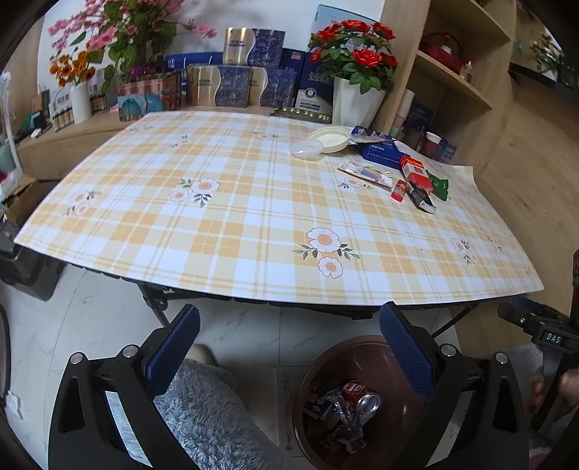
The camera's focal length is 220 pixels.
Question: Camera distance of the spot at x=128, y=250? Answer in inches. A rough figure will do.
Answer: 7 in

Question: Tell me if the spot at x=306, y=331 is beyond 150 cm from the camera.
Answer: no

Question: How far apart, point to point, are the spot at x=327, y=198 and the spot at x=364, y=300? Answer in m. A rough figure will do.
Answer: 0.16 m

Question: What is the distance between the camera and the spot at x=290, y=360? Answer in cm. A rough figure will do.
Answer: 60 cm

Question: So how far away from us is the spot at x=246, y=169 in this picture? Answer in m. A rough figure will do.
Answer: 0.33 m

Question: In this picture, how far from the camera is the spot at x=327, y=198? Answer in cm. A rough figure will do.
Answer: 31 cm

